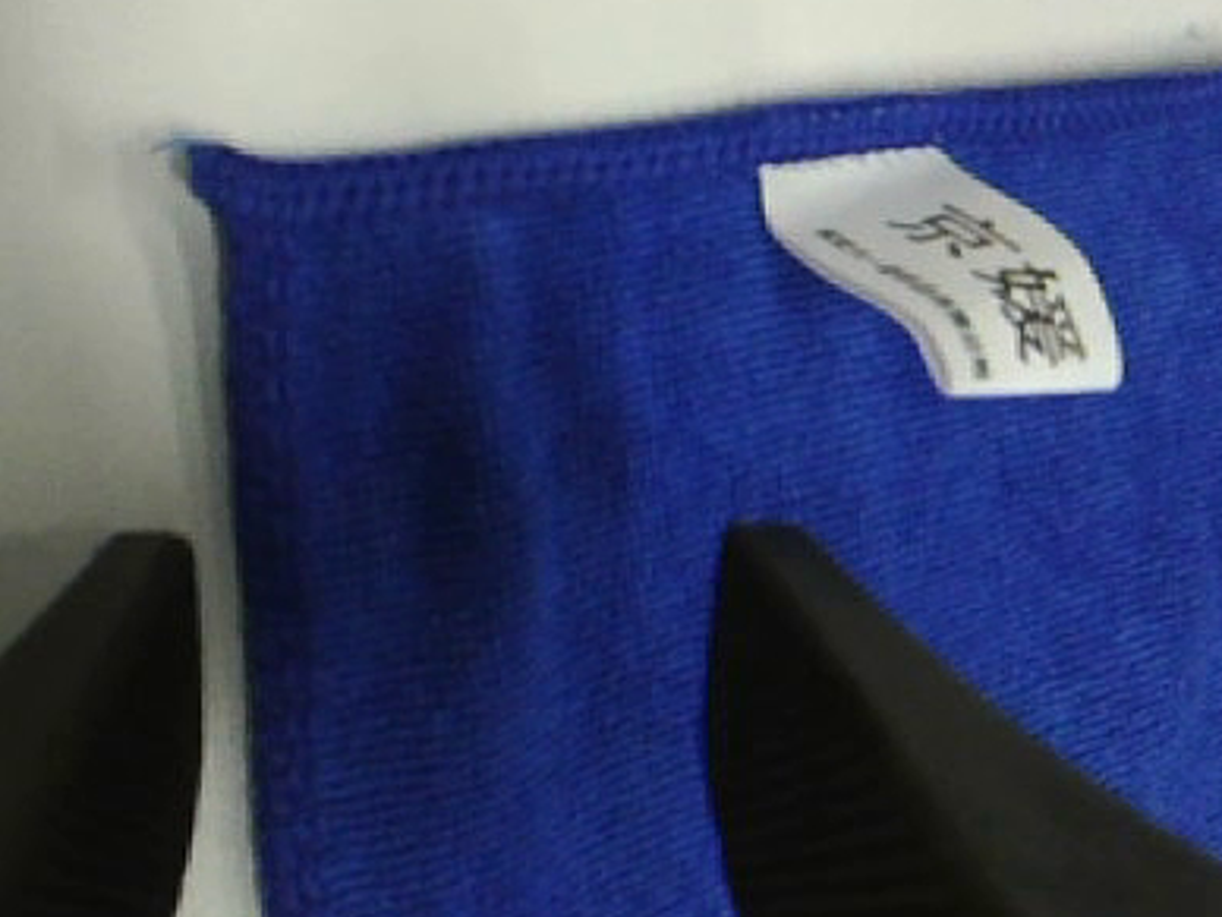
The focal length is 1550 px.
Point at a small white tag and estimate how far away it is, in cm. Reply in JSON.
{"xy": [965, 266], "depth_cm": 14.5}
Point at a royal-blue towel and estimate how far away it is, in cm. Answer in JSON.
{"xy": [530, 360], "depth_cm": 14.4}
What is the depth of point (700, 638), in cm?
15.3
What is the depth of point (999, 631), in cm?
17.3
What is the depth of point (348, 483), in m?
0.135
